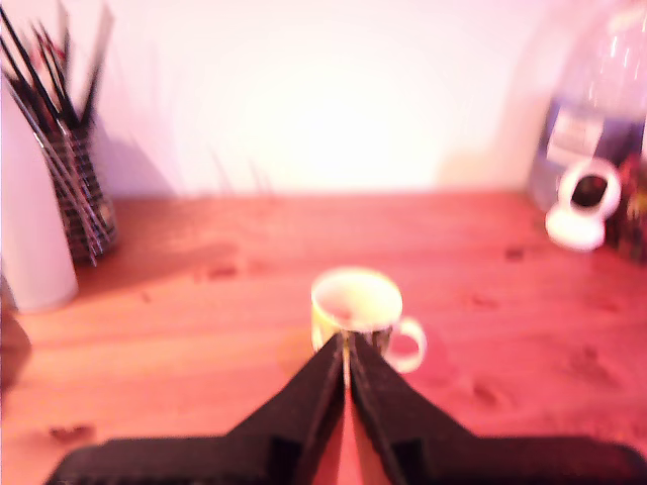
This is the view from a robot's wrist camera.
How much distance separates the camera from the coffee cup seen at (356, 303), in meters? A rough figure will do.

0.46 meters

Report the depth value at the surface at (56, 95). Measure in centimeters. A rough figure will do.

47 centimeters

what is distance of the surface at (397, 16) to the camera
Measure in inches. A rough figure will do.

25 inches

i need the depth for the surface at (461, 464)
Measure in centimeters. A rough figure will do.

5 centimeters

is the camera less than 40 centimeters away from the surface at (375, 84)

No

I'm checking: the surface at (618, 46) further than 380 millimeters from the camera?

Yes

